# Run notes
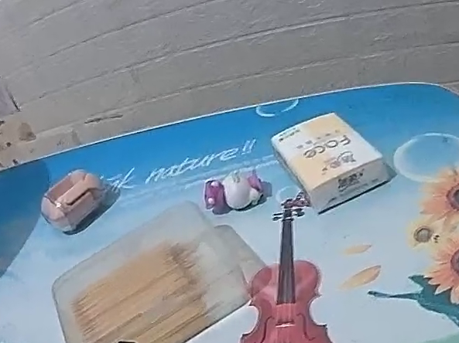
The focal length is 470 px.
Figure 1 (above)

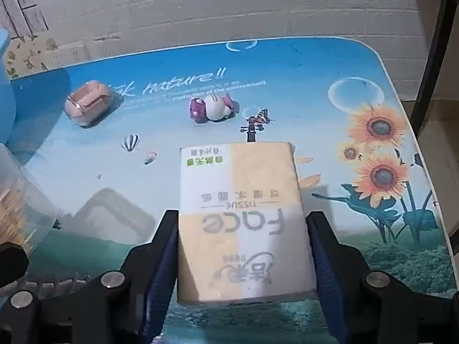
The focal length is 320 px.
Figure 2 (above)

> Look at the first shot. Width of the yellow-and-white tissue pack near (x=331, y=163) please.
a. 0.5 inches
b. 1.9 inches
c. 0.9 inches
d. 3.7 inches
b.
